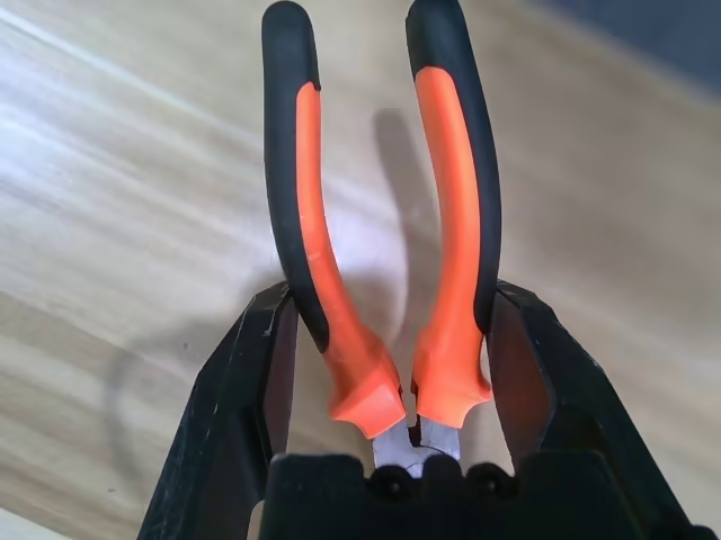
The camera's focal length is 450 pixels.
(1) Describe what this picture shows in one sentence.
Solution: A pair of pliers with orange-and-black handles sits between the dark jaws of a gripper, above a pale, wood-grained surface.
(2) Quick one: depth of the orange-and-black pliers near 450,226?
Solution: 0.101 metres
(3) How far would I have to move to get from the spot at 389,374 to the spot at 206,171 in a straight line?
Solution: 0.092 metres
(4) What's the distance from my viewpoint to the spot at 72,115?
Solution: 0.148 metres
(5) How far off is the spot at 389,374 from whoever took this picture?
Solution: 0.106 metres
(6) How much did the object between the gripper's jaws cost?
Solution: The photo can't tell me its price.
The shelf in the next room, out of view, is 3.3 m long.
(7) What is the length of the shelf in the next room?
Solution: 3.3 m
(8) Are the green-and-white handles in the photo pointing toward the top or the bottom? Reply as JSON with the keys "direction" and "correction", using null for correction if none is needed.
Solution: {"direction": "top", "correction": "The handles are orange and black, not green and white."}
